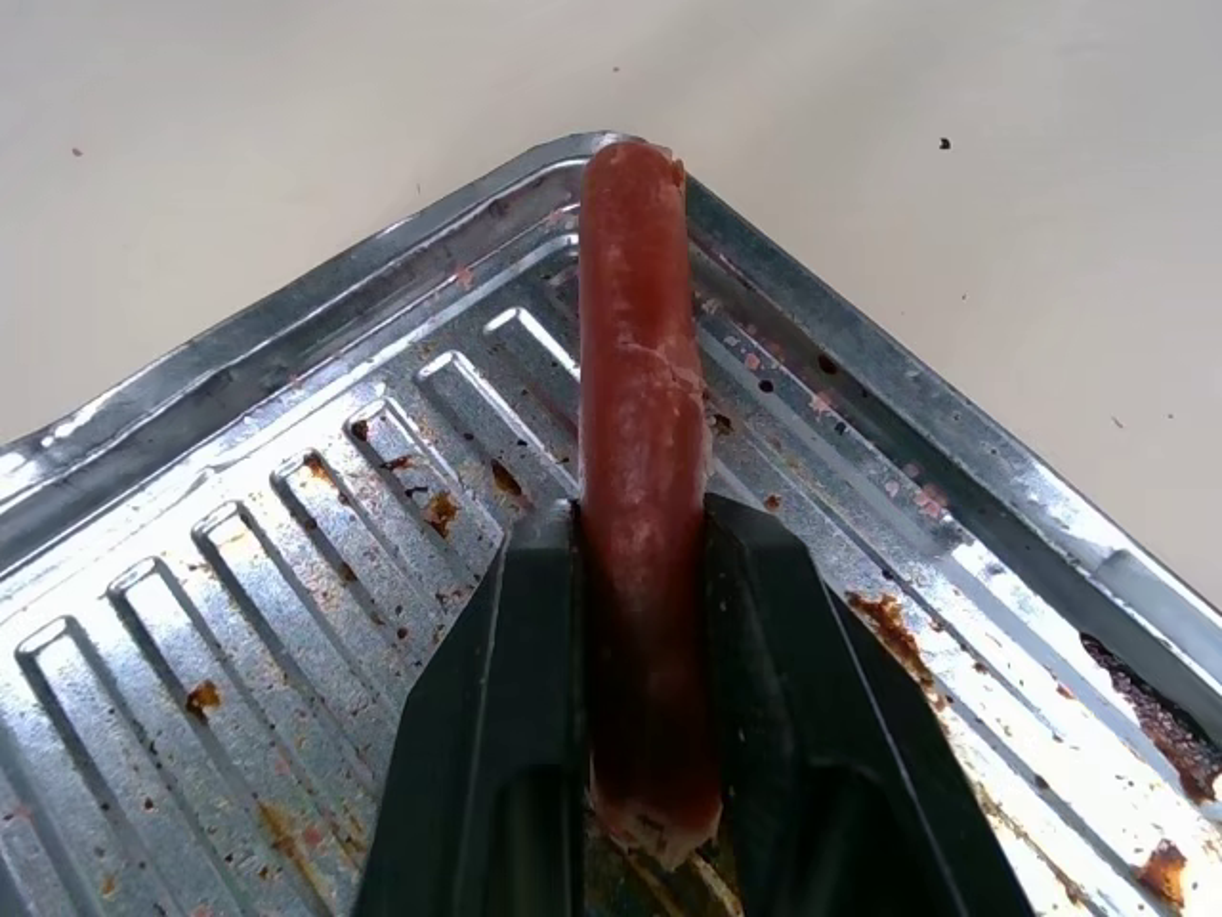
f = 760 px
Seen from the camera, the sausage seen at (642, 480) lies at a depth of 0.087 meters.
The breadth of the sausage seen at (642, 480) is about 0.014 meters.
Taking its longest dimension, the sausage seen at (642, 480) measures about 0.094 meters.
